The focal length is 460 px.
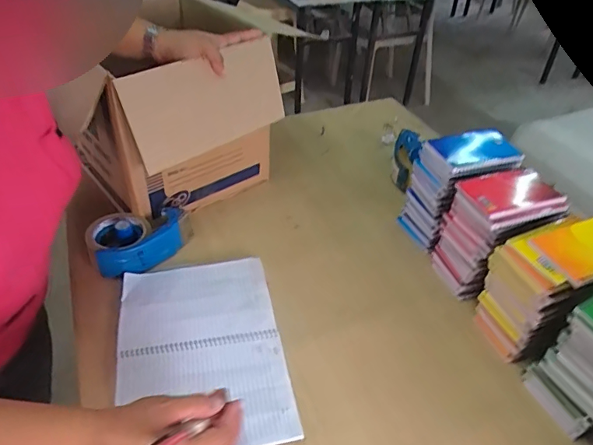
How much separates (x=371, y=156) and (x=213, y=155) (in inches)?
17.58

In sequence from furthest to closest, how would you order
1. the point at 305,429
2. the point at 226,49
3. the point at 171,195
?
the point at 171,195, the point at 226,49, the point at 305,429

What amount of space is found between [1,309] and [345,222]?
0.557 meters

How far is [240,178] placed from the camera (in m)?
0.941

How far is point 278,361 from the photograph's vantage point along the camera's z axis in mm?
629

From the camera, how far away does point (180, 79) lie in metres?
0.702

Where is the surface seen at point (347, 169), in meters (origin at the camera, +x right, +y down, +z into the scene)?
(0.119, -0.124, 1.077)

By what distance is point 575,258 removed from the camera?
0.588 m

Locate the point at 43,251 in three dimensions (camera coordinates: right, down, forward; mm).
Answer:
(-303, 35, 556)

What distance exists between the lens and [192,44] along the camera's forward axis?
2.299ft

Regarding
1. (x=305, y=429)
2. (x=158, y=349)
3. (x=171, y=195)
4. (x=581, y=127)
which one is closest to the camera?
(x=305, y=429)

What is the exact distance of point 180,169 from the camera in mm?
790

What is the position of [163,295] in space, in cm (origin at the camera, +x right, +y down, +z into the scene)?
(-20.6, 11.3, 71.9)

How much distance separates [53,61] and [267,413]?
471 mm

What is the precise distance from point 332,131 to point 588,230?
26.15 inches

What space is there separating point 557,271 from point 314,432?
36.1 cm

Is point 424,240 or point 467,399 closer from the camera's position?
point 467,399

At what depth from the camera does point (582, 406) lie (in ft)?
1.819

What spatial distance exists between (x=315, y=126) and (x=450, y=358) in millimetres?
669

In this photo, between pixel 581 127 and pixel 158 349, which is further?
pixel 581 127

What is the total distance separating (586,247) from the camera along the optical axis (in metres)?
0.605

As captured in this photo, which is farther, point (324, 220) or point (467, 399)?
point (324, 220)

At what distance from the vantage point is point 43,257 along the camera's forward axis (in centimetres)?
56.8
